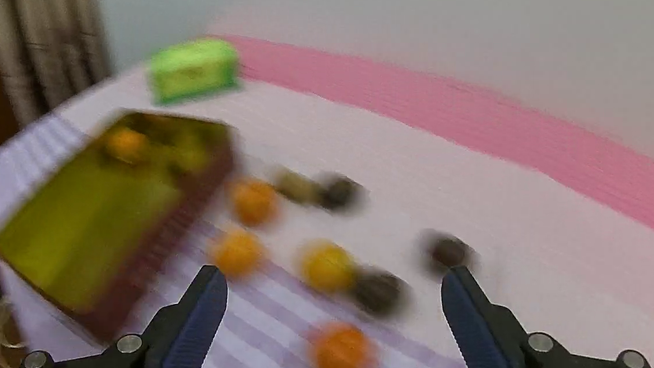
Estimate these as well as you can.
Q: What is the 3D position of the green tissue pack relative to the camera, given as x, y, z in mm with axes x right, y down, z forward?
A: (-194, -159, 471)
